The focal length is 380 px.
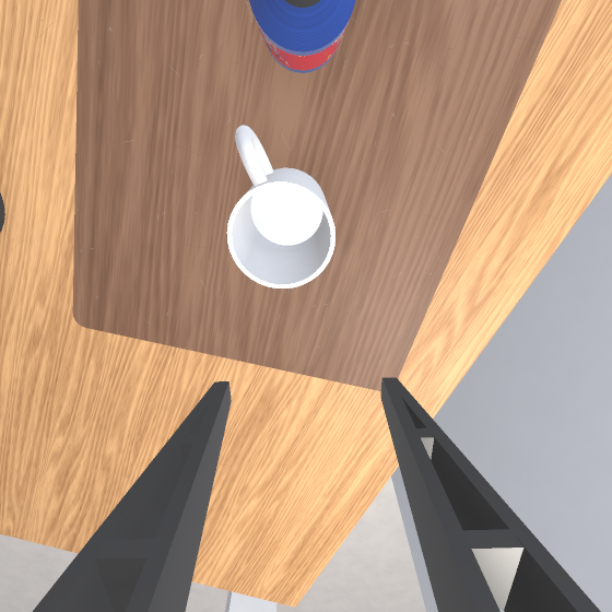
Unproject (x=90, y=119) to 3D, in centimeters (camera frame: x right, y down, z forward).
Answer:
(-17.2, -14.9, 30.5)

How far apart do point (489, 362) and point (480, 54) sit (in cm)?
61.1

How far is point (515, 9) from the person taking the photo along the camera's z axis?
27.9cm

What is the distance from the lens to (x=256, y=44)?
0.286 meters

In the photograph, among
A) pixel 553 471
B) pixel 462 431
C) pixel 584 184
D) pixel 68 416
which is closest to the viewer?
pixel 584 184

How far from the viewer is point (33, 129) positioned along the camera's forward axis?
1.012ft

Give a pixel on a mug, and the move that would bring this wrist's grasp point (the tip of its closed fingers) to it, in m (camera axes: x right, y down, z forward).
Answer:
[279,222], offset (-0.023, -0.100, 0.214)

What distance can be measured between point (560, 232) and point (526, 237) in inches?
1.19

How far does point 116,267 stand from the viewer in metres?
0.356

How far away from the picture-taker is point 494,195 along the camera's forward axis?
33.3 centimetres

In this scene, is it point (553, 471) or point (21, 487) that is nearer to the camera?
point (21, 487)

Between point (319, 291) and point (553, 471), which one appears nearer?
point (319, 291)

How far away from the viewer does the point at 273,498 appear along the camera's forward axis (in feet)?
1.588

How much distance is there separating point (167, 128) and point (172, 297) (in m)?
0.149

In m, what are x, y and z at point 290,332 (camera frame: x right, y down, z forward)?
(-0.016, 0.027, 0.386)

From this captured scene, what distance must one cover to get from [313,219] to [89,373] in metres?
0.286

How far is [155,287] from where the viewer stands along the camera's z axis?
0.365 metres

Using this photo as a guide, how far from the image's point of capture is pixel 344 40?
286 millimetres
